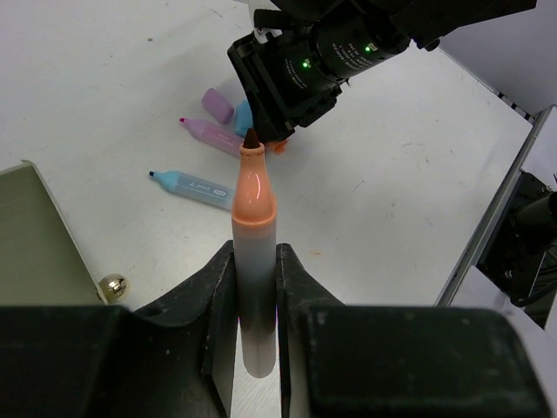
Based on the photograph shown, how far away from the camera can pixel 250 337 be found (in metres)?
0.127

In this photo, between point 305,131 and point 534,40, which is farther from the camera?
point 534,40

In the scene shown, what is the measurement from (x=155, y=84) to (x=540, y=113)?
25.39 inches

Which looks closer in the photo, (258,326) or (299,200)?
(258,326)

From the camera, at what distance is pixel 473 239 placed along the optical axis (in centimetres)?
44.6

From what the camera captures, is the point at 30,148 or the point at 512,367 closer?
the point at 512,367

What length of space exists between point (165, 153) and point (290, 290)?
0.326m

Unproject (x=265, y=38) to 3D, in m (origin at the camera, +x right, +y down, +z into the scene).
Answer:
(-0.005, -0.157, 0.307)

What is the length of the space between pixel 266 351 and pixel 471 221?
422 mm

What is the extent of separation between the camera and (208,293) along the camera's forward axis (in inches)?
3.49

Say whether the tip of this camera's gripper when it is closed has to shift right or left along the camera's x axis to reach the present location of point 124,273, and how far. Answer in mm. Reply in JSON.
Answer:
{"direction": "left", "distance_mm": 134}

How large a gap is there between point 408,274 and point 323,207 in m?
0.127

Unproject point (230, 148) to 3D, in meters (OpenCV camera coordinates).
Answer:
(-0.048, -0.073, 0.394)

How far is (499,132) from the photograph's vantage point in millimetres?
541

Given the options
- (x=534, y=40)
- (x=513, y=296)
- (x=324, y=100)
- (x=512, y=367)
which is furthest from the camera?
(x=534, y=40)

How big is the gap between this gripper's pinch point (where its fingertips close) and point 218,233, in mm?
217

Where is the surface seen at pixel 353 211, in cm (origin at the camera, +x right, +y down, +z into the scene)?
(9.9, -0.1, 41.4)

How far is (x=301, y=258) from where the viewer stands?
37.4 centimetres

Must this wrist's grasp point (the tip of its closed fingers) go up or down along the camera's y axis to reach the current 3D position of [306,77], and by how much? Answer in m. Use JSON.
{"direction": "up", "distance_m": 0.132}

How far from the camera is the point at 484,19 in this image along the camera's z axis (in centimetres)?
20.4

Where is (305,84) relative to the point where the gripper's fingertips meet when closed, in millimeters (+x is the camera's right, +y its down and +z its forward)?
(34, -128, 149)

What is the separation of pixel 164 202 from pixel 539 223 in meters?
0.455

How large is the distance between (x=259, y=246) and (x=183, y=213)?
26.8cm

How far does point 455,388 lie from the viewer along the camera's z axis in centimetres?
2.9

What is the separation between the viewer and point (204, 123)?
39.5 centimetres

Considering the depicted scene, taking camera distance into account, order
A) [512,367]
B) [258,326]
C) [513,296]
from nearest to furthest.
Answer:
1. [512,367]
2. [258,326]
3. [513,296]

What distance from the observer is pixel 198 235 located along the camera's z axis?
0.355m
